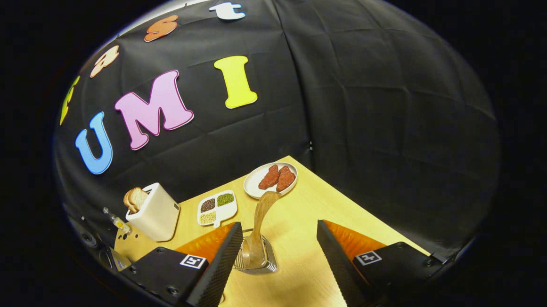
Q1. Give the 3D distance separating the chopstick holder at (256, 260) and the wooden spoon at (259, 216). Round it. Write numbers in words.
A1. Ten centimetres

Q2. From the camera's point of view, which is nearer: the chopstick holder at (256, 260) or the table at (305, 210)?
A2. The chopstick holder

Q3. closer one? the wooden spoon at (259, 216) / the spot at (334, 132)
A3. The wooden spoon at (259, 216)

